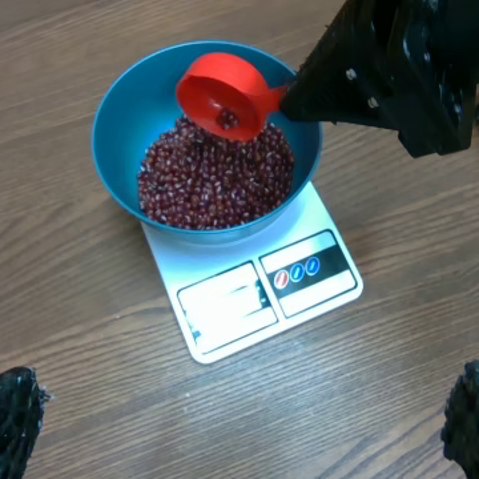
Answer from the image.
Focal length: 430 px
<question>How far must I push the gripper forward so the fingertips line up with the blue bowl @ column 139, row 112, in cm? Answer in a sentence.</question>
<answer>The blue bowl @ column 139, row 112 lies ahead of the gripper tips, along the gripper axis, by 29 cm.</answer>
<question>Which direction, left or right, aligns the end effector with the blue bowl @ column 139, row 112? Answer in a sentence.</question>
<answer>Measured against the claw, the blue bowl @ column 139, row 112 lies left.</answer>
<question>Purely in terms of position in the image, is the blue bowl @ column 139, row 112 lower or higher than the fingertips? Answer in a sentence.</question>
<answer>The blue bowl @ column 139, row 112 is higher in the image.</answer>
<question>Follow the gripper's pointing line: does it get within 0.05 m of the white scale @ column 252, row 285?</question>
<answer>No</answer>
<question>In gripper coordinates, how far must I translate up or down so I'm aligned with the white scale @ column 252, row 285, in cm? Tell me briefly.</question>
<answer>Move the gripper 12 cm down.</answer>
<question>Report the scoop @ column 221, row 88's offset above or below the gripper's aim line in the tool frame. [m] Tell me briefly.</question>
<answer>It's 0.04 m up.</answer>
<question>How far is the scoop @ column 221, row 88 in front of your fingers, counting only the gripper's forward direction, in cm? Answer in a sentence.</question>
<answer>The fingertips would draw level with the scoop @ column 221, row 88 after a forward move of 22 cm.</answer>
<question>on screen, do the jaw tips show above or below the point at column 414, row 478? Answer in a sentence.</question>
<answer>The jaw tips appear above the point at column 414, row 478 in the shot.</answer>
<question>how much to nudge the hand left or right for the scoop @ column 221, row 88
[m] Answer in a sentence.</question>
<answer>The horizontal offset in the image from the tool tip to the scoop @ column 221, row 88 is 0.02 m left.</answer>
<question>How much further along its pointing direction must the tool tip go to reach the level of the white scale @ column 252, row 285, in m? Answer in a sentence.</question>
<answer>The fingertips would draw level with the white scale @ column 252, row 285 after a forward move of 0.23 m.</answer>
